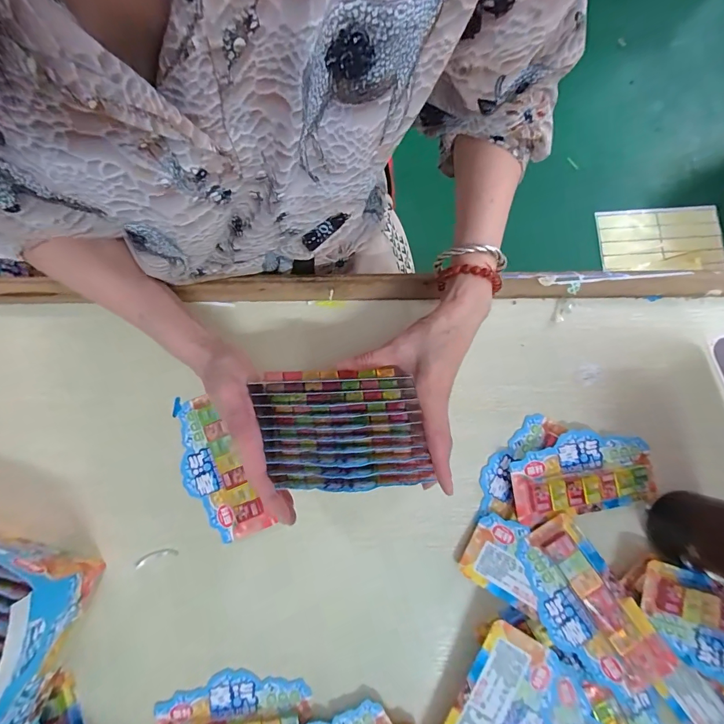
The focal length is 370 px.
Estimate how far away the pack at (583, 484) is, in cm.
36.2
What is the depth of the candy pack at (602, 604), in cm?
33.2
